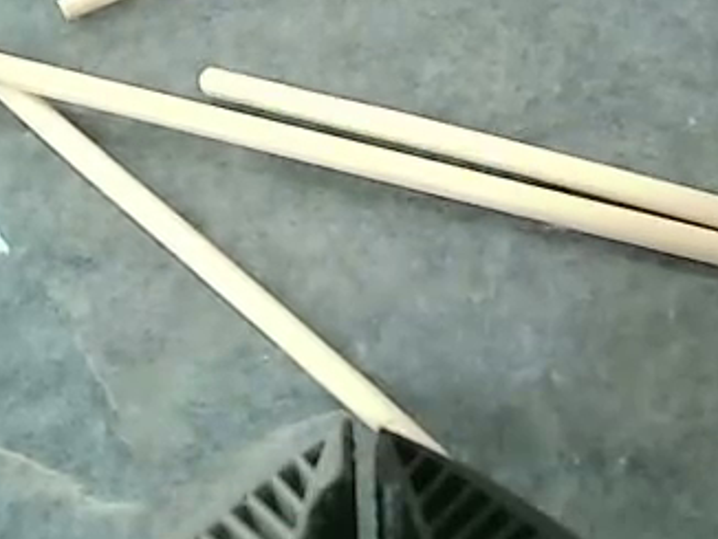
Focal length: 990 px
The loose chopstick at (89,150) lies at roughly 0.184 meters from the camera.
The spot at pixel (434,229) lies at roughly 0.177 meters from the camera.
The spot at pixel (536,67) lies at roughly 0.188 meters from the camera.
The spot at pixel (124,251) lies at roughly 0.181 meters from the camera.
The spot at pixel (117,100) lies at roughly 0.184 meters from the camera.
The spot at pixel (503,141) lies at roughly 0.180 meters from the camera.
